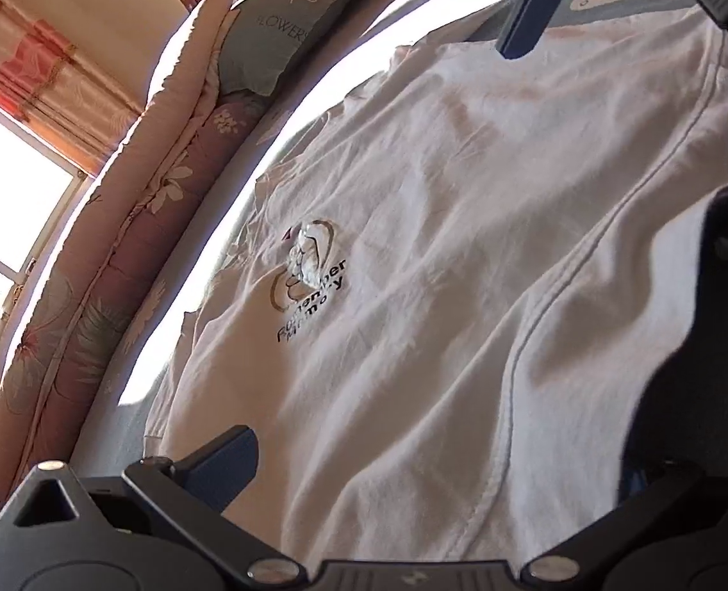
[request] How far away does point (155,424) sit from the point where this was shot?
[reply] Approximately 43.2 centimetres
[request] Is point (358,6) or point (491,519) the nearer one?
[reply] Point (491,519)
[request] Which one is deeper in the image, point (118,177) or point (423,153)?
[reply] Point (118,177)
